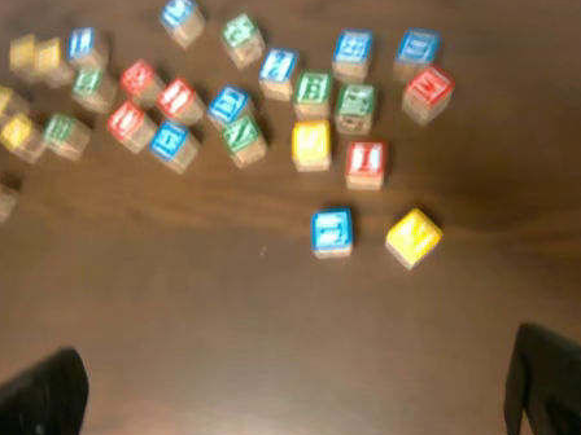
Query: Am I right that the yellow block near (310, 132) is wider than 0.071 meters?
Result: no
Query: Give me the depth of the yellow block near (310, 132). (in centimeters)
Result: 36.9 centimeters
